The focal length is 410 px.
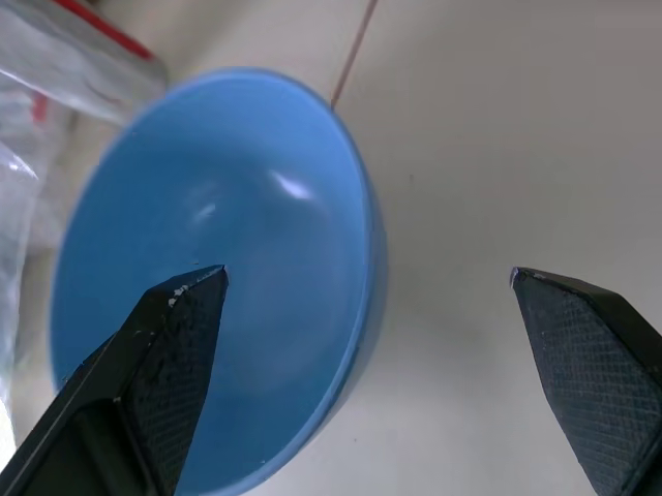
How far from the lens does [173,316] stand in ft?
0.230

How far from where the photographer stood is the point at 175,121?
139mm

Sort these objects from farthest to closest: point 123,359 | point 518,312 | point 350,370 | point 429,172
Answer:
1. point 429,172
2. point 518,312
3. point 350,370
4. point 123,359

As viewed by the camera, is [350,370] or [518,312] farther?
[518,312]

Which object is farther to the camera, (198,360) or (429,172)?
(429,172)

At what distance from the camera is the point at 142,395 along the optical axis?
0.198 ft

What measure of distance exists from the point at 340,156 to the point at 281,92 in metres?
0.025

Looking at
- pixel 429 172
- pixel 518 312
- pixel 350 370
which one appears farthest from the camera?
pixel 429 172

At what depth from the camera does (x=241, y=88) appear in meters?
0.121

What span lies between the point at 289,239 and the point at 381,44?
8.5 cm

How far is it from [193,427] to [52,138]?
0.675ft

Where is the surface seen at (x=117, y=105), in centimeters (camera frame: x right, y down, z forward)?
(-10.4, -7.1, 19.9)

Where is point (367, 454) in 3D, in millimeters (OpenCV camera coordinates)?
(11, 62, 122)

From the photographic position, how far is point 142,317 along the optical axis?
6.9cm

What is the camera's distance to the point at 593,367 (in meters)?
0.070

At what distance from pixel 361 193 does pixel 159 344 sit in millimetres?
53

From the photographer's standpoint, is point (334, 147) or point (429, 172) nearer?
point (334, 147)

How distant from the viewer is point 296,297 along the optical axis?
0.147m

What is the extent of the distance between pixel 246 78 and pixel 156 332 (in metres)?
0.081

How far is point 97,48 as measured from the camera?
182 mm

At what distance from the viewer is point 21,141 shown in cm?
20.2

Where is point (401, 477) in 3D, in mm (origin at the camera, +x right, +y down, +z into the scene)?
(21, 68, 120)
